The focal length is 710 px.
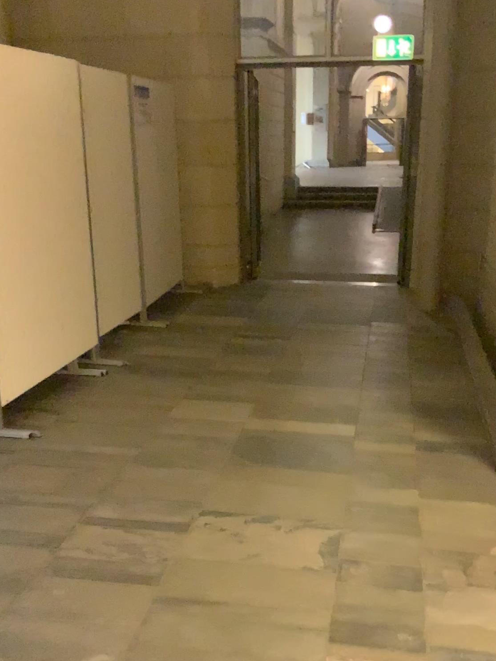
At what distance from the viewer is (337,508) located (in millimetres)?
2937

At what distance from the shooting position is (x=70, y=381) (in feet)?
14.6

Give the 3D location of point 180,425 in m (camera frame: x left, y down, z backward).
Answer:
(0.36, 0.51, -3.80)

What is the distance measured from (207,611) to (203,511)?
647mm

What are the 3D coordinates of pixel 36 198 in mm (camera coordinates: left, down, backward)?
(1171, -734, -3976)

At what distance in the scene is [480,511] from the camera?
114 inches

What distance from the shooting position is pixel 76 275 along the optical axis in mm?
4547

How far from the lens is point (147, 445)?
140 inches

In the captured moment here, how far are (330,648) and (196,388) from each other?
2363mm

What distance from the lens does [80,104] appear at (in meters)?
4.47

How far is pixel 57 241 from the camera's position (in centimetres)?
424

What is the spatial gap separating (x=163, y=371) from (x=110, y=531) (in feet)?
6.33

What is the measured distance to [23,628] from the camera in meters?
2.24

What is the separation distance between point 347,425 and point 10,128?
92.0 inches

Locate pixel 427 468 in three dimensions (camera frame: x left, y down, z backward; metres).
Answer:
(-0.84, 0.64, -3.28)

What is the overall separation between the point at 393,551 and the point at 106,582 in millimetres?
1049

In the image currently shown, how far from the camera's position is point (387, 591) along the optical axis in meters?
2.38
